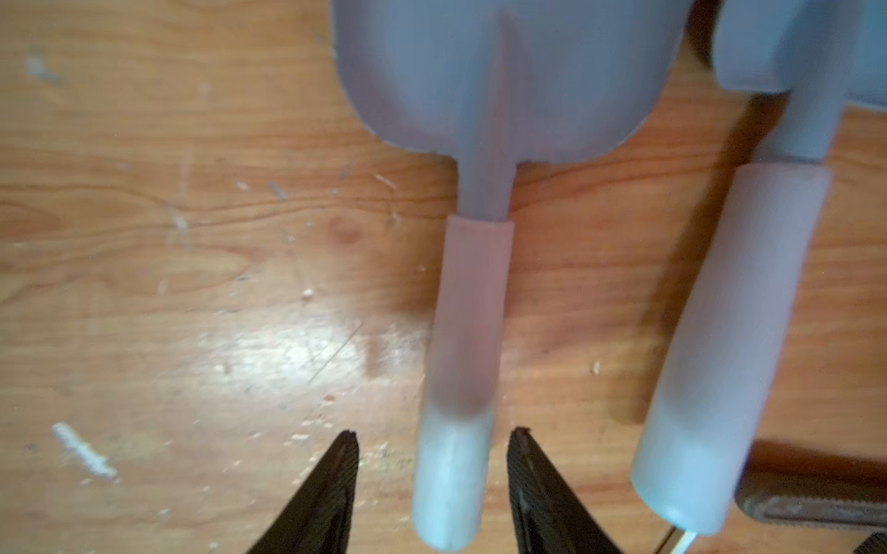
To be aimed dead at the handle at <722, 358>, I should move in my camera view up.
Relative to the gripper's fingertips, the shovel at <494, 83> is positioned 1 cm to the right, 9 cm up and 3 cm forward.
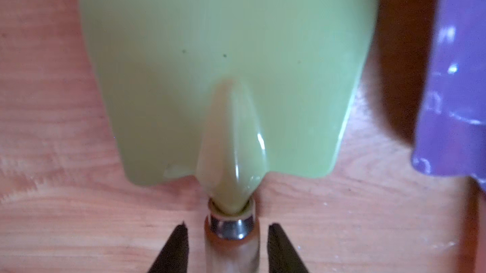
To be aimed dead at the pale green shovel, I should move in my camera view up.
